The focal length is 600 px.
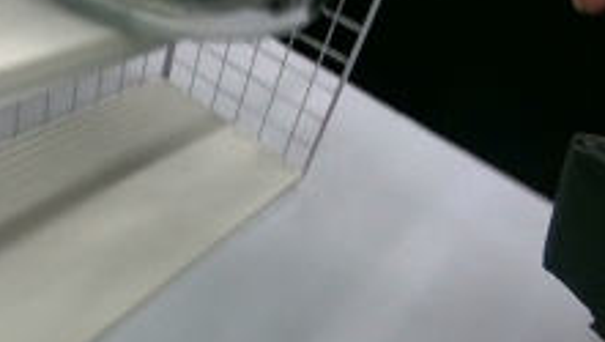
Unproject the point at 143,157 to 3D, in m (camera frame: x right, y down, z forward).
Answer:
(-0.116, -0.010, 0.422)

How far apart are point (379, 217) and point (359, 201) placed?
20 mm

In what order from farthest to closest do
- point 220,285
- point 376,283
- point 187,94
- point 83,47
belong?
point 187,94, point 376,283, point 220,285, point 83,47

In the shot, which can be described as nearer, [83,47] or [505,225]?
[83,47]

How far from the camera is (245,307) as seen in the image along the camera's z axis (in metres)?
0.37

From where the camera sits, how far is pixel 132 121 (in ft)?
1.47

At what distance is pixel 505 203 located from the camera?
0.56 metres

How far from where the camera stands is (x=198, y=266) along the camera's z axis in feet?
1.26

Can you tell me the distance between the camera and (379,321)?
40.5 centimetres

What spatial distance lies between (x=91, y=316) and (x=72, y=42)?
19.1 cm

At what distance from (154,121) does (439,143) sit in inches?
11.29

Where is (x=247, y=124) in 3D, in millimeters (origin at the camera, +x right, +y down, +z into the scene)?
(-49, -40, 514)

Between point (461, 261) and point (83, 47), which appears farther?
point (461, 261)

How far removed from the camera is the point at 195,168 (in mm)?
433

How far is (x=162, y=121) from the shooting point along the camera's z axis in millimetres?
460

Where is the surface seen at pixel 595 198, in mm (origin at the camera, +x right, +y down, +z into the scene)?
(38, 3, 87)

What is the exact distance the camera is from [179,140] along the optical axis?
450mm

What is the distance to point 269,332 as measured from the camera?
367mm

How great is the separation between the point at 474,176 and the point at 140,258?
34.0 centimetres

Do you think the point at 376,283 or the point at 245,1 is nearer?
the point at 245,1

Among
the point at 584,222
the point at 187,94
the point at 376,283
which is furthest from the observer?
the point at 187,94

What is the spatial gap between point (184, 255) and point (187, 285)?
1.9cm

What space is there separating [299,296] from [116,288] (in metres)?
0.12
